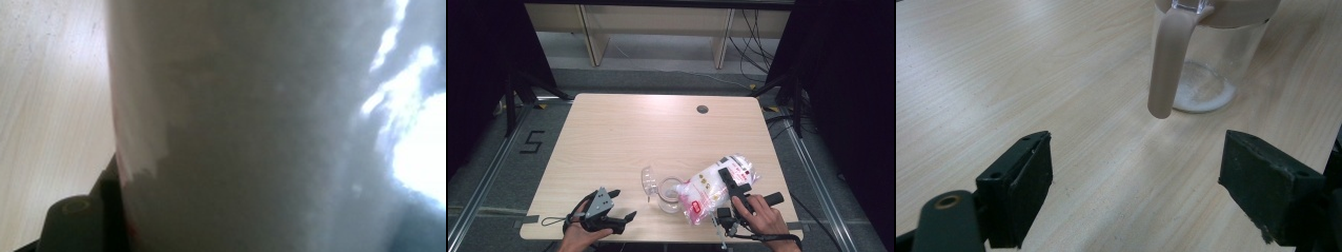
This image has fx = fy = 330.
From the camera's viewpoint, the closer of the surface at x=46, y=54 and the surface at x=64, y=138 is the surface at x=46, y=54.
Relative to the camera, the surface at x=21, y=158 sits at a depth of 25.1 centimetres.
Checking the surface at x=70, y=213 against the surface at x=82, y=74, the one with less depth is the surface at x=70, y=213.
The estimated depth of the surface at x=110, y=117 from the camera is 42.0 centimetres.
